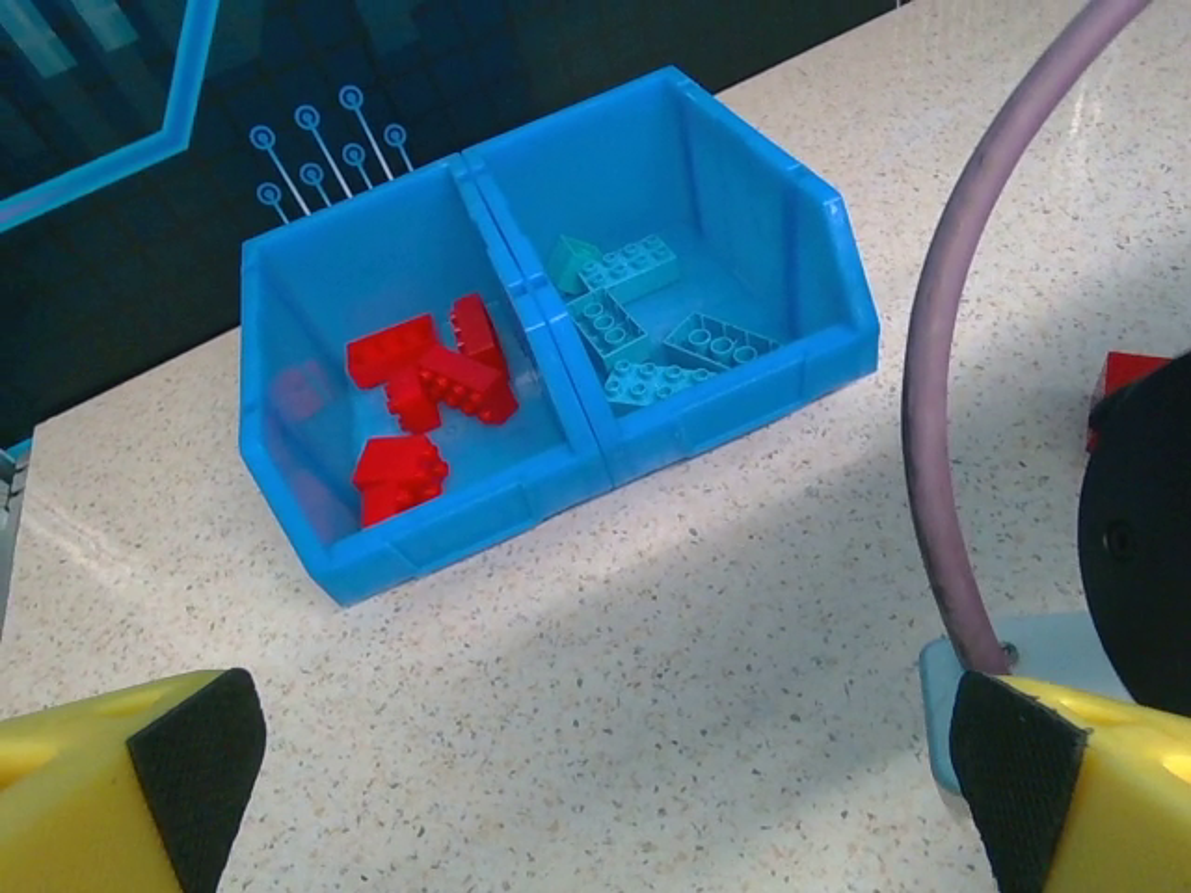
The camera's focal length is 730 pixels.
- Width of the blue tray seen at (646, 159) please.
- roughly 0.15 m
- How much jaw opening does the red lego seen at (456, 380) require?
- roughly 0.03 m
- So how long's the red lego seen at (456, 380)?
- roughly 0.07 m
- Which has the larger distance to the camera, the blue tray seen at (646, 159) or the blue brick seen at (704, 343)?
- the blue tray
